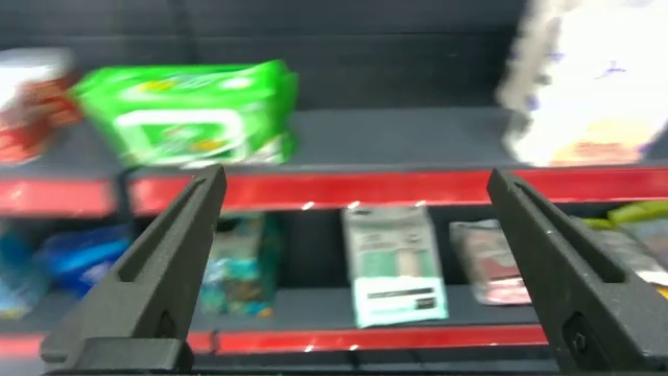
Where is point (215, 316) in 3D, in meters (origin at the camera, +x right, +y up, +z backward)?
(-0.224, -0.238, -0.655)

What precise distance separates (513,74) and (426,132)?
0.510 feet

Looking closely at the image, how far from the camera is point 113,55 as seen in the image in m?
0.566

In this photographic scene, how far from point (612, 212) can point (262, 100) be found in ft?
3.028

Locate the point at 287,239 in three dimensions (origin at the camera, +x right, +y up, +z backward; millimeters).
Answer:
(-106, -111, -802)

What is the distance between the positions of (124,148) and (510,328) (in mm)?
722

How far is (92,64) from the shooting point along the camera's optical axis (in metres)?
0.574

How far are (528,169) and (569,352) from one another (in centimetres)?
36.1

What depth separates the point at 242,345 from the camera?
0.640 meters

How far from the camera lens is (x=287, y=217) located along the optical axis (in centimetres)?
84.9

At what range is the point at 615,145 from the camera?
0.375 m

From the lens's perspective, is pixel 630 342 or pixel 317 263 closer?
pixel 630 342

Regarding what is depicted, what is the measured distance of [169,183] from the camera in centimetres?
38.3

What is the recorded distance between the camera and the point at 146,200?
1.282 feet

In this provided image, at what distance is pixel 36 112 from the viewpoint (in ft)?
1.268

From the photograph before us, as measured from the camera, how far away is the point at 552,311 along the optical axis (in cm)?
9.1

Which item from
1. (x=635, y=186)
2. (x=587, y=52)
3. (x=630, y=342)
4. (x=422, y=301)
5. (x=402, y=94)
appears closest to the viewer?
(x=630, y=342)

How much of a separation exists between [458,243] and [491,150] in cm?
40.9

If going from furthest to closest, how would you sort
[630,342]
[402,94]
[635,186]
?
1. [402,94]
2. [635,186]
3. [630,342]

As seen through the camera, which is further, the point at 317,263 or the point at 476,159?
the point at 317,263

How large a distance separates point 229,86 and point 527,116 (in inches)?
12.93

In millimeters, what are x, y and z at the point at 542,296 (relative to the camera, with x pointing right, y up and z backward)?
(59, -29, -97)
